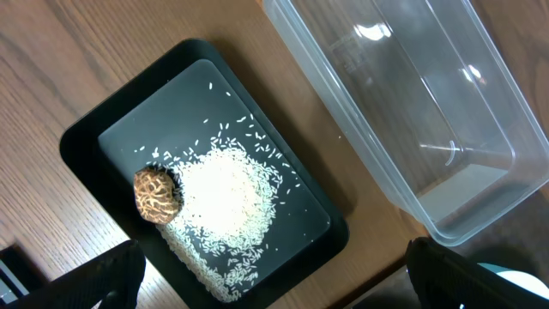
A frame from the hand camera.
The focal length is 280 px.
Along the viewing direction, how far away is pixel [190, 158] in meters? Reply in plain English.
Pixel [190, 158] sits about 0.318 m away.
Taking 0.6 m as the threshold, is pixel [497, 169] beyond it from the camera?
No.
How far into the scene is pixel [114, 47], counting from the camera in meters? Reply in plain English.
Estimated at 0.307 m.
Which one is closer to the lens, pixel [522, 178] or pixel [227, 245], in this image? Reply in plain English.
Pixel [522, 178] is in front.
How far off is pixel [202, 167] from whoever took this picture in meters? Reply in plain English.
It's about 0.320 m away.
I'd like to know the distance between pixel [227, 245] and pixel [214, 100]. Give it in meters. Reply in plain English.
Looks like 0.169 m.
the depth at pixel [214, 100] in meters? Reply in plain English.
Around 0.315 m.
